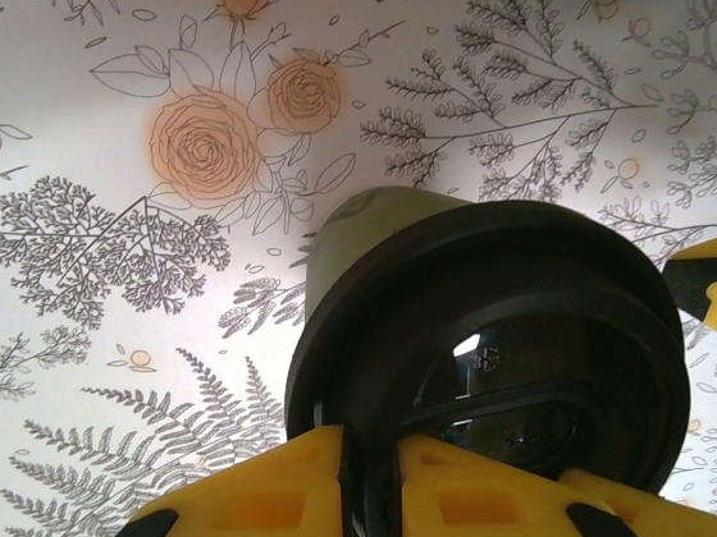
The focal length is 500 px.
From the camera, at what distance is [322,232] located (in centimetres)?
19.7

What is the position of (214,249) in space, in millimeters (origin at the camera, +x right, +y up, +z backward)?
(-57, 7, -198)

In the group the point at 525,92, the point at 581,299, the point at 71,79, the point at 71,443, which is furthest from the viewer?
the point at 71,443

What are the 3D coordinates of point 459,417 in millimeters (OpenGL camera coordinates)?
(18, -27, -89)

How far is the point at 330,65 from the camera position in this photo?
182 millimetres

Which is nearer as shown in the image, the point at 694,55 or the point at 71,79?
the point at 71,79

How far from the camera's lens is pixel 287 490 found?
0.070m

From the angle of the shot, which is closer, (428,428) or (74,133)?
(428,428)

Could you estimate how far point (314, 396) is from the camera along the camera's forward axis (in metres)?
0.098

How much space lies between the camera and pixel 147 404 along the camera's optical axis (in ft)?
0.704

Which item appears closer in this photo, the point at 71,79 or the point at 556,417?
the point at 556,417

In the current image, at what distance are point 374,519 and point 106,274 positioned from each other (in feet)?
0.502

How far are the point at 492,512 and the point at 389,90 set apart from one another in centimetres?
15.6

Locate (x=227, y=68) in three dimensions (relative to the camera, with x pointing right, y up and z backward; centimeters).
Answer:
(-4.7, 7.1, -17.8)

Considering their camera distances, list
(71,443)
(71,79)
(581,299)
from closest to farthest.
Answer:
(581,299), (71,79), (71,443)

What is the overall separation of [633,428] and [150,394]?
7.28 inches

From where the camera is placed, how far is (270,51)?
0.178 meters

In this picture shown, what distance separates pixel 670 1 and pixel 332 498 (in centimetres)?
22.2

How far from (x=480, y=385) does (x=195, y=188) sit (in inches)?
5.46

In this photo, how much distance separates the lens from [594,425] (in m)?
0.101

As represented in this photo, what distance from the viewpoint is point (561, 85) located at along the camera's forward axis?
0.195 meters

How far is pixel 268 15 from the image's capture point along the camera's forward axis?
174 mm
